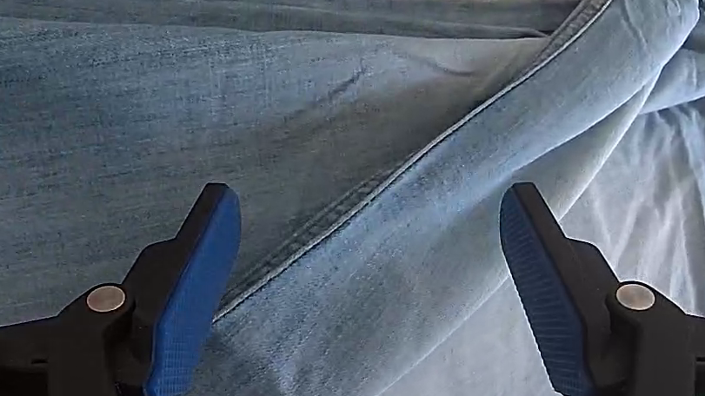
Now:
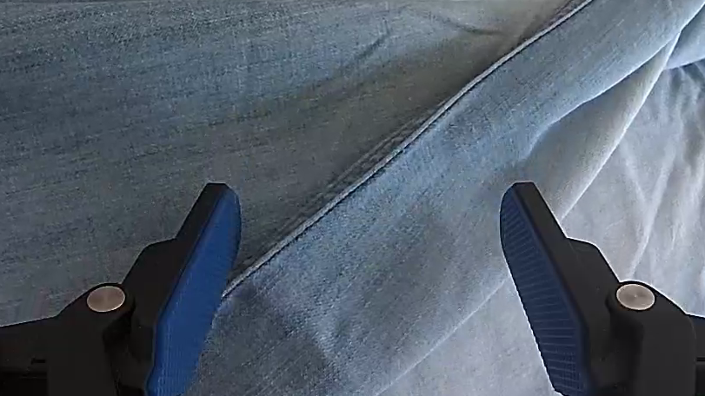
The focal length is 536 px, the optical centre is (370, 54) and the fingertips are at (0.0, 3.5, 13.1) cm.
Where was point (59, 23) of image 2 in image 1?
[40, 40]
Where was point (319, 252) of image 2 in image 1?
[281, 300]
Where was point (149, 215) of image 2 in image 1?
[118, 234]
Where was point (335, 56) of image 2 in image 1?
[309, 91]
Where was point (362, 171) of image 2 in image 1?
[330, 220]
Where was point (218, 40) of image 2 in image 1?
[194, 68]
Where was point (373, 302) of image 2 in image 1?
[333, 349]
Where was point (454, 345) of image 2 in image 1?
[411, 379]
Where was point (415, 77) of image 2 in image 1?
[387, 114]
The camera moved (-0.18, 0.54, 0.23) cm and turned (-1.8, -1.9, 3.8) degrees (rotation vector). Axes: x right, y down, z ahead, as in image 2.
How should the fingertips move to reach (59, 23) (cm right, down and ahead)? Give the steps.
In image 1: (40, 40)
Lens distortion: too large to triangulate
Depth ~ 12.7 cm
Right of the camera ~ -8.4 cm
Down from the camera ~ -0.8 cm
From the fingertips = (right, down, depth) - fingertips = (-8.4, -0.8, 12.7) - (0.0, 3.5, 13.1) = (-8.4, -4.3, -0.4) cm
Between the fingers? no
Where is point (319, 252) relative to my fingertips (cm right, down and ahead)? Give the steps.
In image 1: (281, 300)
Lens distortion: too large to triangulate
Depth ~ 13.2 cm
Right of the camera ~ -1.3 cm
Down from the camera ~ 5.1 cm
From the fingertips = (right, down, depth) - fingertips = (-1.3, 5.1, 13.2) - (0.0, 3.5, 13.1) = (-1.3, 1.6, 0.1) cm
Between the fingers? maybe
